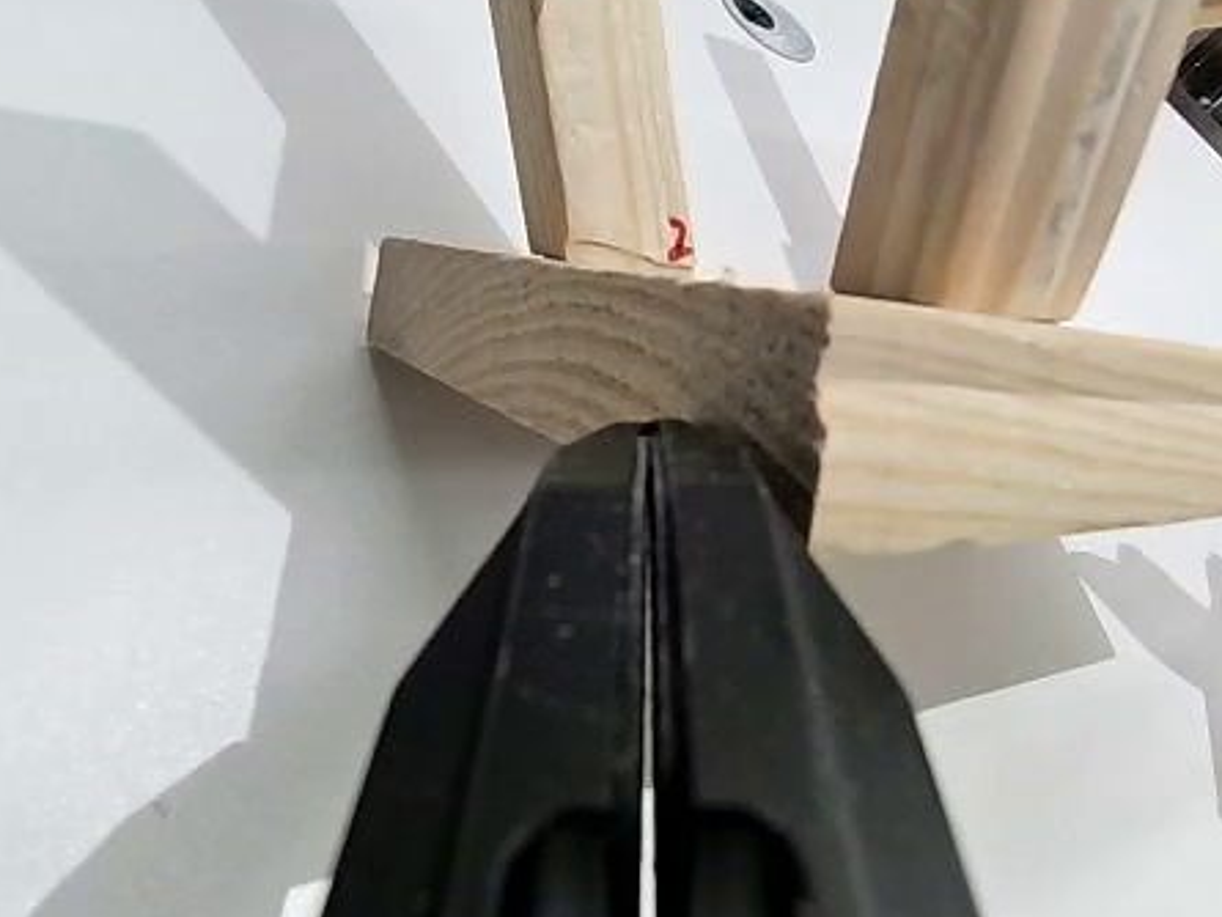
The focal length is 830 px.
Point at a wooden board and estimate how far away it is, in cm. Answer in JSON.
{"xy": [937, 426], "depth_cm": 8.6}
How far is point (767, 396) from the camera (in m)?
0.09
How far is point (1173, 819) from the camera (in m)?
0.24
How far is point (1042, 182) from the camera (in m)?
0.10
